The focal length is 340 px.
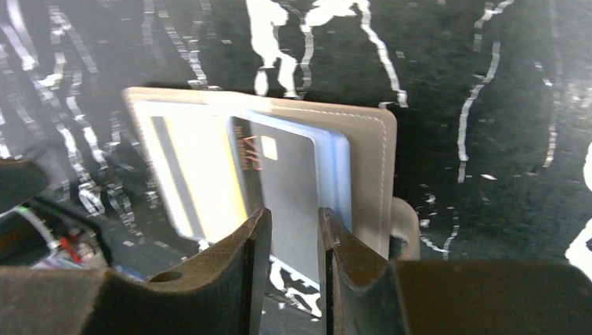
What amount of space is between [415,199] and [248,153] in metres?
0.083

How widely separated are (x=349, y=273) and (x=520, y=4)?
9.7 centimetres

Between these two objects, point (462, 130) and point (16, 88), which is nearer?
point (462, 130)

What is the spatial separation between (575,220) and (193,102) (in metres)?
0.176

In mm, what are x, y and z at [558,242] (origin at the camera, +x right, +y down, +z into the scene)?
(103, 29, 127)

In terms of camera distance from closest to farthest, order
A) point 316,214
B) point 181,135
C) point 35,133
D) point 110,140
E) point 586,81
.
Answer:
point 586,81
point 316,214
point 181,135
point 110,140
point 35,133

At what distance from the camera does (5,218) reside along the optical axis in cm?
35.7

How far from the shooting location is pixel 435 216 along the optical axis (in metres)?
0.149

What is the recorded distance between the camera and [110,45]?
0.663 ft

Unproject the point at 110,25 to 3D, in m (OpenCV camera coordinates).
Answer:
(-0.103, -0.079, 0.193)

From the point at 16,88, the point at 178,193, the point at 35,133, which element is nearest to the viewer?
the point at 178,193

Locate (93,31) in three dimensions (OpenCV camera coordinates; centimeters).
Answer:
(-11.8, -7.9, 20.3)

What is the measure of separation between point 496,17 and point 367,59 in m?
0.045

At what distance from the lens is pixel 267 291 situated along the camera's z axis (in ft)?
0.802

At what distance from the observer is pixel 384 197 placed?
0.469 feet

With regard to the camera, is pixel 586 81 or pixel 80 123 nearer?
pixel 586 81

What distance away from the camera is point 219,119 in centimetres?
17.2

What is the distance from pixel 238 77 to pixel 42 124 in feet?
0.722

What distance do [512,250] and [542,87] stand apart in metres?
0.069

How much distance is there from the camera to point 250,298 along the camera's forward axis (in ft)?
0.319

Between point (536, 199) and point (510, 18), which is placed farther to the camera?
point (536, 199)

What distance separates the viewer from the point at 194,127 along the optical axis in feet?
0.603

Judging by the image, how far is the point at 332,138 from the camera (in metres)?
0.136
